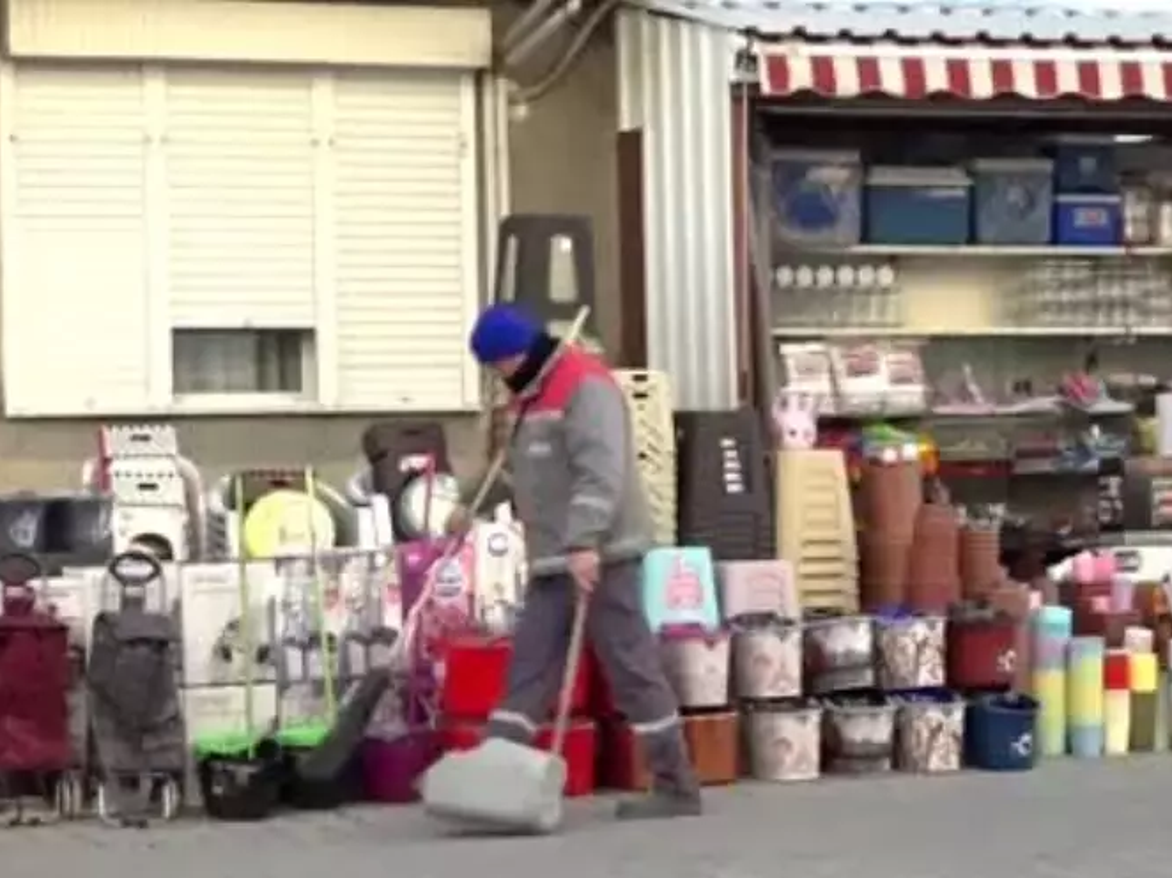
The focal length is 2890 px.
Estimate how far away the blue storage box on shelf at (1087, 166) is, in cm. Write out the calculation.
Opposite edges: (1054, 166), (1118, 166)
Physical span ≈ 32.9 cm
Span in pixels = 1118 - 1054 = 64 px
Depth = focal length * physical span / span in pixels = 2890 * 32.9 / 64 = 1485.6 cm
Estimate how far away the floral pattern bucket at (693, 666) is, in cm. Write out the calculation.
Opposite edges: (696, 631), (696, 710)
Physical span ≈ 32.7 cm
Span in pixels = 710 - 631 = 79 px
Depth = focal length * physical span / span in pixels = 2890 * 32.7 / 79 = 1196.2 cm
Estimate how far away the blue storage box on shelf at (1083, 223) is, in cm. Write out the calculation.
Opposite edges: (1052, 220), (1123, 220)
Physical span ≈ 35.6 cm
Span in pixels = 1123 - 1052 = 71 px
Depth = focal length * physical span / span in pixels = 2890 * 35.6 / 71 = 1449.1 cm
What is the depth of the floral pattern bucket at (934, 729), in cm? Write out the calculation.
Opposite edges: (930, 694), (930, 773)
Physical span ≈ 34.6 cm
Span in pixels = 773 - 694 = 79 px
Depth = focal length * physical span / span in pixels = 2890 * 34.6 / 79 = 1265.7 cm
